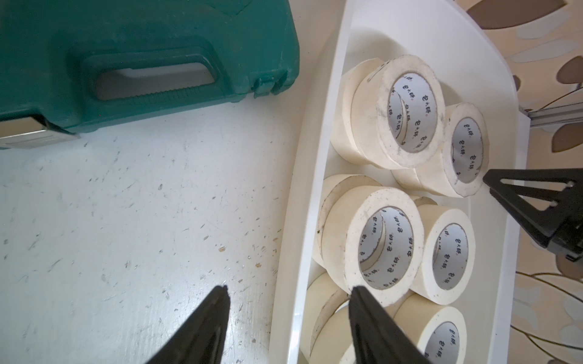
The depth at the spot at column 490, row 117 is 30.5cm.
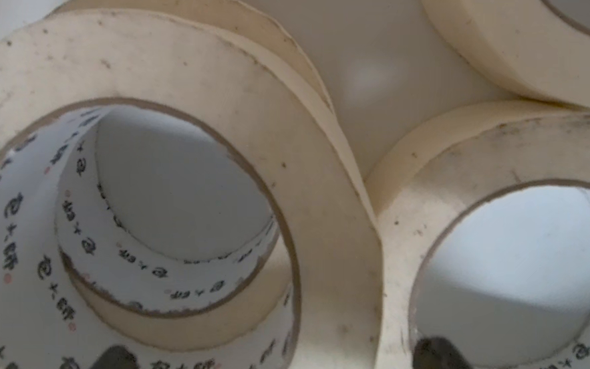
The depth at the spot at column 369, row 226 is 10.1cm.
